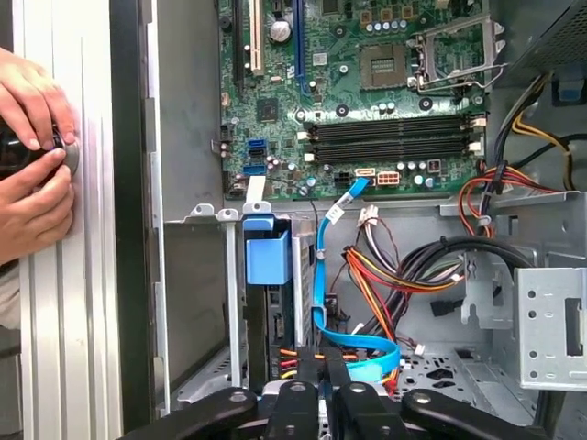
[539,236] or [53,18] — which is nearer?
[539,236]

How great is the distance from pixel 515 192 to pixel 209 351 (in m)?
0.279

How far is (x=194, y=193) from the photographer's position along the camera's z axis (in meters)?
0.311

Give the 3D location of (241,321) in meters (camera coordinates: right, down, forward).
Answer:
(-0.032, 0.059, 0.220)

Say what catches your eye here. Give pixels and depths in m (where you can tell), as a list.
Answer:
- flat blue data cable (321,276)
- disk (276,321): 0.214 m

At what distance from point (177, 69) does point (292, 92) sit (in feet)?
0.358

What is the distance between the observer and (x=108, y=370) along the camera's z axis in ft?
1.346

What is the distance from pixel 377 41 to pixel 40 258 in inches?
17.33

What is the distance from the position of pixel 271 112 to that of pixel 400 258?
186 mm

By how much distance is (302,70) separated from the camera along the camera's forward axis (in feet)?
1.106

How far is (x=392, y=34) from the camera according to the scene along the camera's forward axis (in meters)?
0.328

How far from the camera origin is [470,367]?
0.308 meters

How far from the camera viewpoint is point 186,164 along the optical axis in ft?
0.979

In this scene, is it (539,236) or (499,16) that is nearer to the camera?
(539,236)

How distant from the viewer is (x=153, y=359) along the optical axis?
8.31 inches

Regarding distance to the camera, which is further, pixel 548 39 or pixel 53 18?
pixel 53 18

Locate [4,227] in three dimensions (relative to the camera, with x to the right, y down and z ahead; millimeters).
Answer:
(-295, 3, 366)

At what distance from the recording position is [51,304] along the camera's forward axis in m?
0.423
